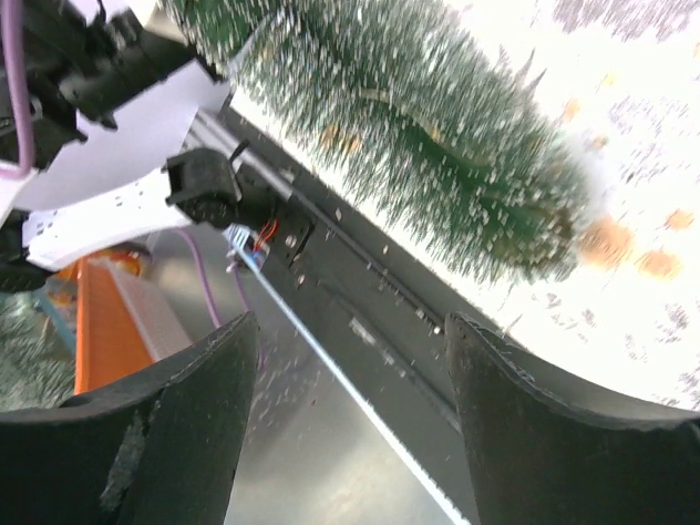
1. Depth ordering question: the spot at pixel x=61, y=228 in front of the spot at pixel x=12, y=73 relative to the camera?
No
2. Depth ordering question: the spot at pixel x=145, y=356 in front of the spot at pixel x=656, y=110 relative to the camera?
No
3. Depth ordering question: the spot at pixel x=123, y=347 in front of the spot at pixel x=623, y=29 relative to the camera?
No
4. In three-dimensional space, how far apart are the spot at pixel x=145, y=356 and the spot at pixel x=656, y=110?
~622 millimeters
5. How far away from the viewer does the spot at pixel x=58, y=242 sit?
~526 millimeters
6. How far is the spot at pixel x=623, y=29 located from the spot at pixel x=12, y=73?
~481 millimeters
7. I'd like to know the distance between the spot at pixel x=58, y=242 and the spot at pixel x=123, y=347.
~153 millimeters
